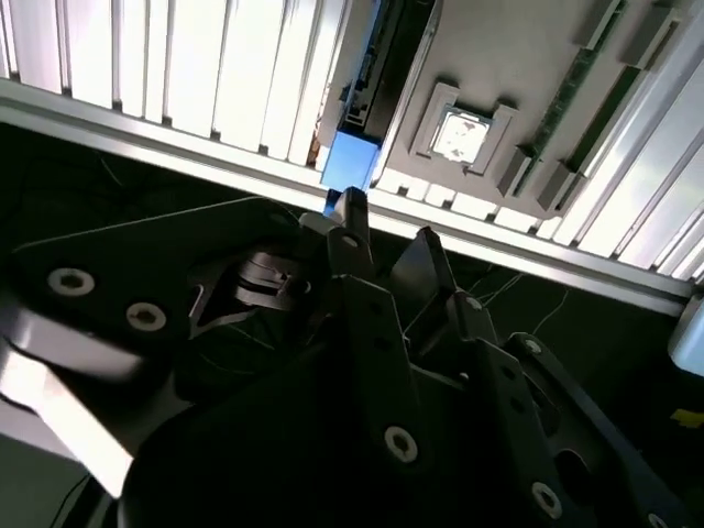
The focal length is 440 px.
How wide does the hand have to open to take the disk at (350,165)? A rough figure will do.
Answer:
20 millimetres
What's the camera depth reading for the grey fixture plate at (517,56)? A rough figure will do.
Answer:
296 millimetres
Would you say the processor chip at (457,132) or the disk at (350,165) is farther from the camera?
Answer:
the processor chip
